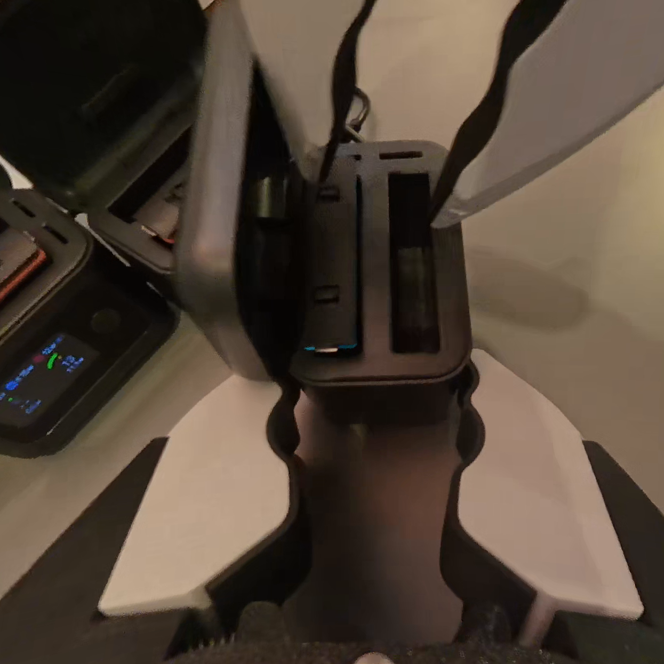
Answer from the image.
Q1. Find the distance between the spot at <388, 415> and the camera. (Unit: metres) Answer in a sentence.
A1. In this image, the depth of the spot at <388, 415> is roughly 0.127 m.

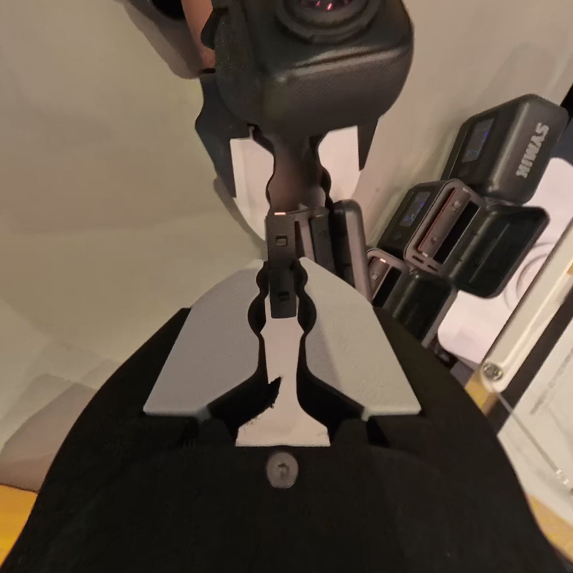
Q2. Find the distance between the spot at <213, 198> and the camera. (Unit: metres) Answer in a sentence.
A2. In this image, the depth of the spot at <213, 198> is roughly 0.234 m.

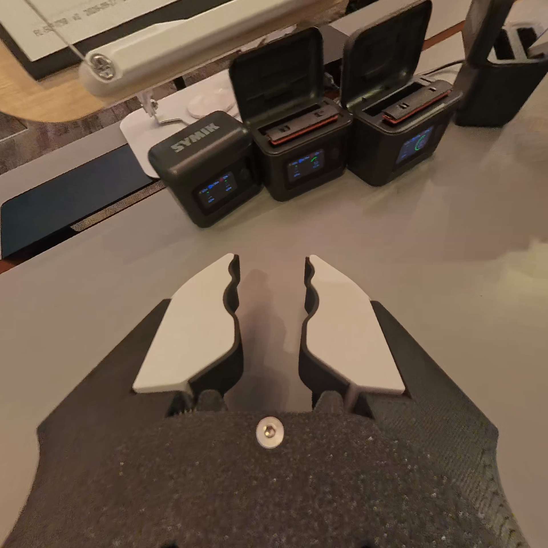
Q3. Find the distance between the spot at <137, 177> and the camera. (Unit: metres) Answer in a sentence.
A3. In this image, the depth of the spot at <137, 177> is roughly 0.256 m.

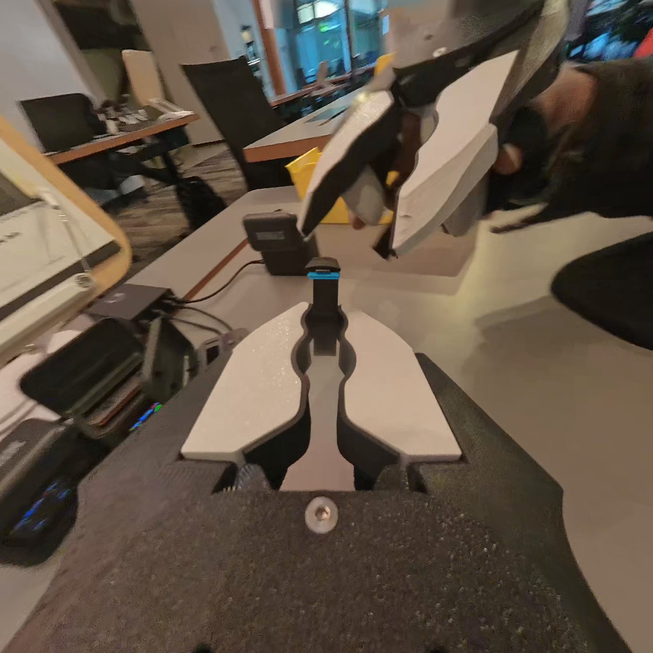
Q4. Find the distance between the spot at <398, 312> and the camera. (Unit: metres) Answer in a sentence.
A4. In this image, the depth of the spot at <398, 312> is roughly 0.299 m.

